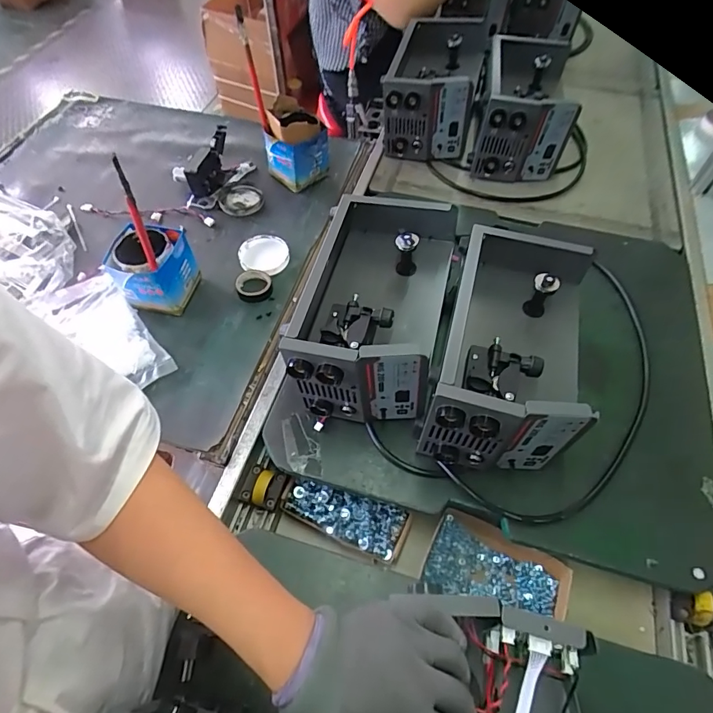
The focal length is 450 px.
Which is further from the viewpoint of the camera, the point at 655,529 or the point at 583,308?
the point at 583,308

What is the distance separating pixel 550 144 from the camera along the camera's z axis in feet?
2.882

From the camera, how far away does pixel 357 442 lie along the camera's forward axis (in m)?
0.609

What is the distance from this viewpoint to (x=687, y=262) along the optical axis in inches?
32.26

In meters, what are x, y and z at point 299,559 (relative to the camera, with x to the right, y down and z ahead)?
(-0.067, 0.242, 0.535)

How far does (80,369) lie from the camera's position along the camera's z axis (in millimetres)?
301

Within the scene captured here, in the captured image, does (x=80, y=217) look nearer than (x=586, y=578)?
No

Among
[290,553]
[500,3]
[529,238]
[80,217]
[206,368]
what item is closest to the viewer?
[290,553]

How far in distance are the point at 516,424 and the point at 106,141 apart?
103.4 centimetres

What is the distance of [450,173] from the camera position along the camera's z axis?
0.961 metres

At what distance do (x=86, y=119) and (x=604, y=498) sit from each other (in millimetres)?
1234

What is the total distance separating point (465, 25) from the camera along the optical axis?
972 millimetres

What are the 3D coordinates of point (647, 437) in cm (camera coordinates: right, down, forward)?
(40.2, 11.2, 61.9)

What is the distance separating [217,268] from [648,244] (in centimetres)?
79.0

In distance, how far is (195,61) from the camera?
2250 millimetres

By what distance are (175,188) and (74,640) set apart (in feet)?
2.576

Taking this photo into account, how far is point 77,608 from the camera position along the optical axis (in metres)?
0.346

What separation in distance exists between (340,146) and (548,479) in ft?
2.431

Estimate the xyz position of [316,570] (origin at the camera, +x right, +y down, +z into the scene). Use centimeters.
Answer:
(-4.7, 25.2, 53.0)

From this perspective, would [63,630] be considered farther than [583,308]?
No

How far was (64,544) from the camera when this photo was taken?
1.254 feet

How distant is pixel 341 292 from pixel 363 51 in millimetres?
775

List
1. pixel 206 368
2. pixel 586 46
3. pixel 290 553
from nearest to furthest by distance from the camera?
pixel 290 553 → pixel 206 368 → pixel 586 46
